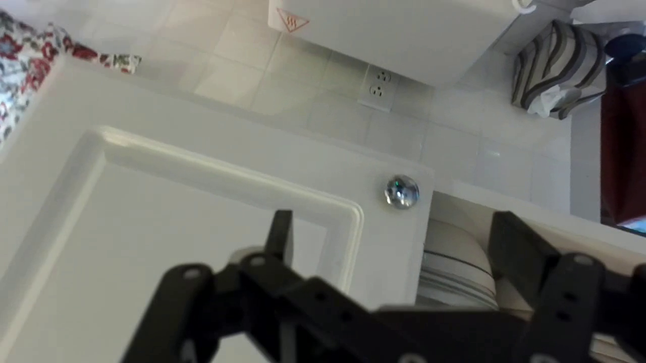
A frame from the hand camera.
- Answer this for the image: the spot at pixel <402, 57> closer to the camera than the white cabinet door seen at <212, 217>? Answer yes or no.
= no
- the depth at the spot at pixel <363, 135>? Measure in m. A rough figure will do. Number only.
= 0.71
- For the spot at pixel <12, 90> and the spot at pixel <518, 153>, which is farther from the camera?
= spot at pixel <518, 153>
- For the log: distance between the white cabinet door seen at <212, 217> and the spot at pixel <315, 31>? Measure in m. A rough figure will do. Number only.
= 0.41
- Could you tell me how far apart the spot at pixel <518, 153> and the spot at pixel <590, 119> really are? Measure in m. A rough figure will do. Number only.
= 0.20
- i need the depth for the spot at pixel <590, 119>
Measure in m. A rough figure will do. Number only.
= 0.80
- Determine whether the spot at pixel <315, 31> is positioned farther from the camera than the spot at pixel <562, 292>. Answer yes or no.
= yes
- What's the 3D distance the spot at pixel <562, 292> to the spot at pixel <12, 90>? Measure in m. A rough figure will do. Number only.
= 0.79
